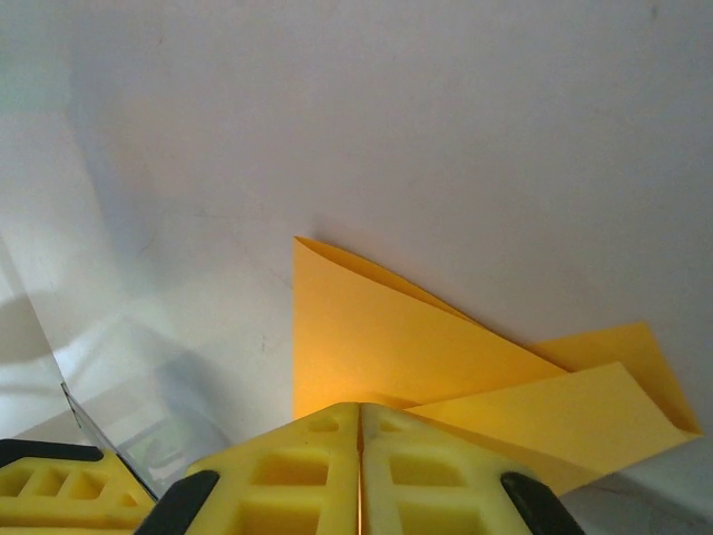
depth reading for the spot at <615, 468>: 3 in
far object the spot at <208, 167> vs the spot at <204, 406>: the spot at <204, 406>
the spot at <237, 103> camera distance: 4 in
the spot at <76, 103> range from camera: 7 in
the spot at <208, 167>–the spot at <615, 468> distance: 5 in
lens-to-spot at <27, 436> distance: 24 in
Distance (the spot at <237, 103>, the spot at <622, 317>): 4 in
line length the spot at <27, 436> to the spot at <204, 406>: 23 in
